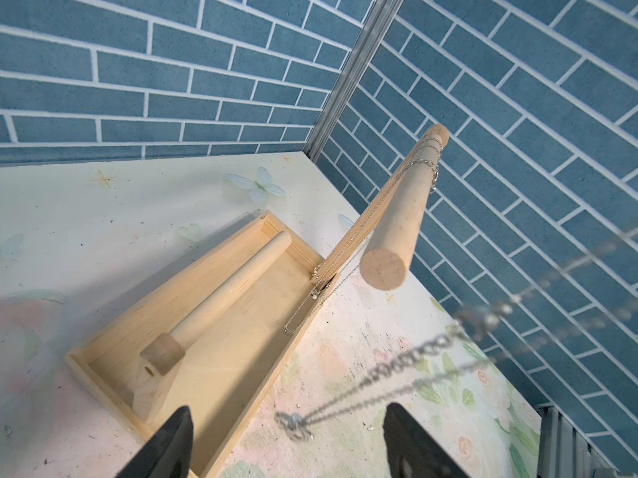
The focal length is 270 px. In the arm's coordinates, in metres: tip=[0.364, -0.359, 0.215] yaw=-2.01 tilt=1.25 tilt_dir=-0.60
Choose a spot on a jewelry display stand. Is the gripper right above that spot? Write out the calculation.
Jewelry display stand: at (246, 323)
Where the gripper would land: (187, 474)
Offset right in the picture ≈ 0.035 m
Offset up in the picture ≈ 0.142 m
Picture right, in the arm's axes = (cos(yaw), sin(yaw)) = (cos(-2.01), sin(-2.01)) = (-0.425, -0.905)
Picture up, in the arm's axes = (-sin(yaw), cos(yaw)) = (0.905, -0.425)
Move = offset right × picture right + offset up × picture up = 0.035 × (-0.425, -0.905) + 0.142 × (0.905, -0.425) = (0.114, -0.092) m
New position = tip + move = (0.364, -0.359) + (0.114, -0.092) = (0.478, -0.451) m
Distance to move = √(0.114² + (-0.092)²) = 0.146 m
Lined up (within 0.02 m)? 0.146 ≥ 0.02, so no
